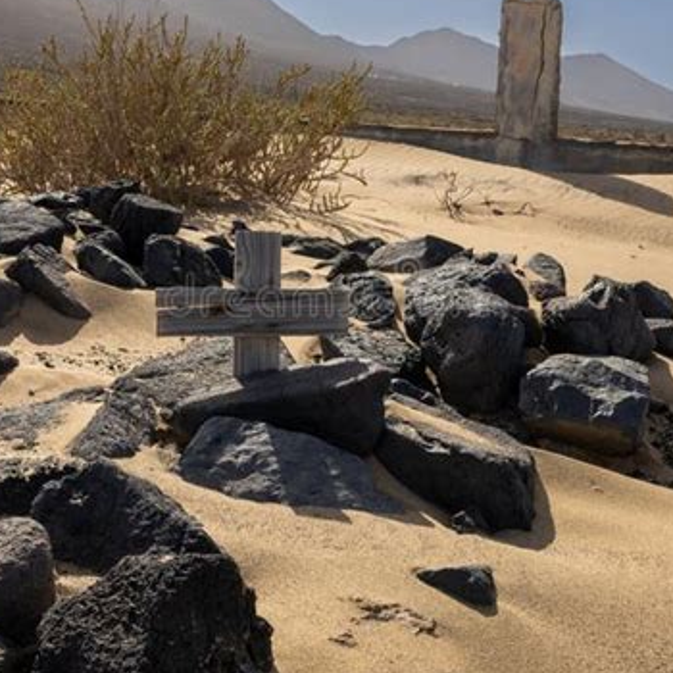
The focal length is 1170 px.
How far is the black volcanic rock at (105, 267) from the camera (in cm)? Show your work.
Opposite edges: (75, 247), (145, 288)
Physical size ≈ 41.9 cm
Apparent size = √((145 - 75)² + (288 - 247)²) = 81 px
Depth = focal length · physical size / apparent size = 1170 · 41.9 / 81 = 605.2 cm
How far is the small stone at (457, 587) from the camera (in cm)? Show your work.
Opposite edges: (415, 576), (494, 576)
Physical size ≈ 22.3 cm
Apparent size = 494 - 415 = 79 px
Depth = focal length · physical size / apparent size = 1170 · 22.3 / 79 = 330.3 cm
